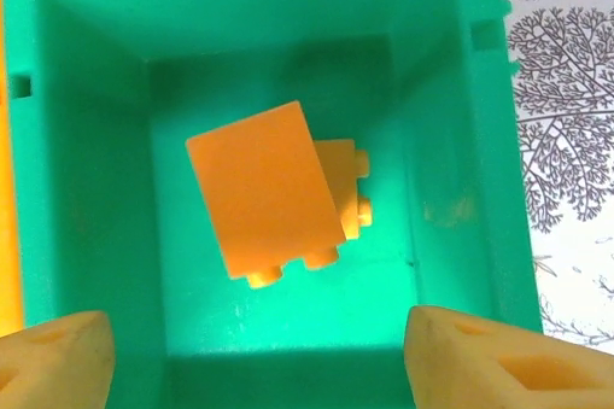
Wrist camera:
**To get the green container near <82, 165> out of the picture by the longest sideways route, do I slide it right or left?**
right

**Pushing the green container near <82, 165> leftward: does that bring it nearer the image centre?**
no

